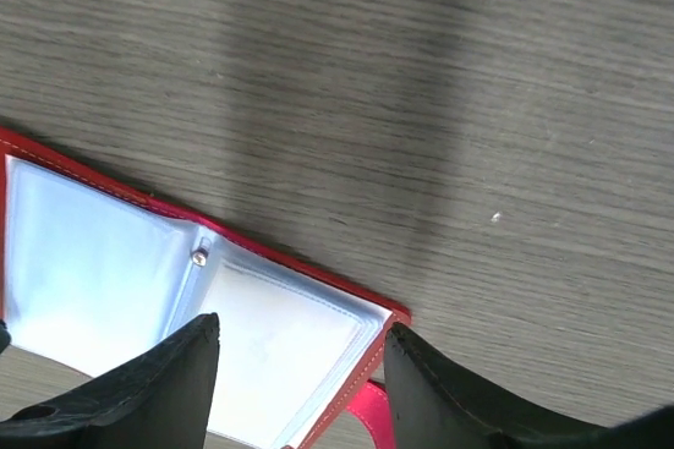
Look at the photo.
The lateral offset of the red card holder located at (x=363, y=398) from the gripper fingertips is 0.026 m right.
